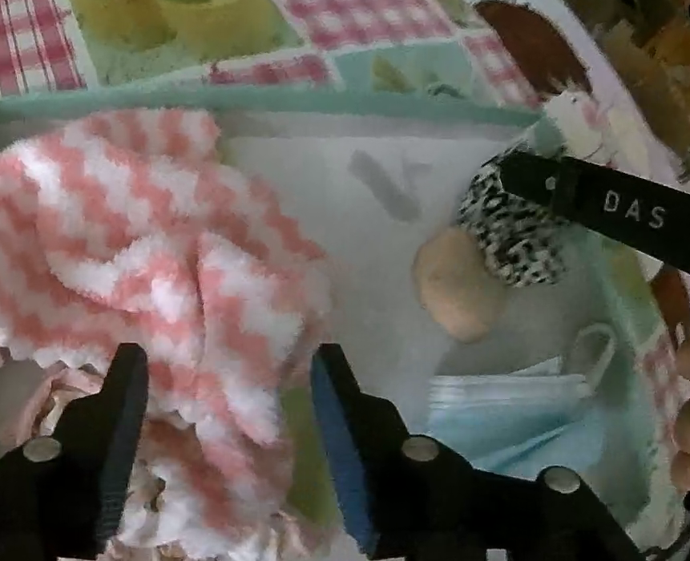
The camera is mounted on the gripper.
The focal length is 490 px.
Need to know the nearer one: the pink-and-white zigzag fluffy cloth seen at 132,243 or the blue face mask seen at 517,403.
=> the pink-and-white zigzag fluffy cloth
Depth estimate for the shallow teal-rimmed box seen at 227,101, please. (Unit: inches) Roughly is fine.
=> 7 inches
Say which is nearer to the lens: the spot at pixel 591,131 or the beige sponge seen at 461,279.
=> the beige sponge seen at 461,279
More than 10 inches between the camera and the spot at pixel 138,70? True or false?
=> false
dist the beige sponge seen at 461,279 to the shallow teal-rimmed box seen at 227,101 in inches? Roughly is fine.
=> 5 inches
Depth reading at the spot at pixel 176,353 in inches? Roughly is fine.
=> 6 inches
Estimate the camera's range to the spot at pixel 157,74. (Unit: inches) Roughly is fine.
=> 8 inches
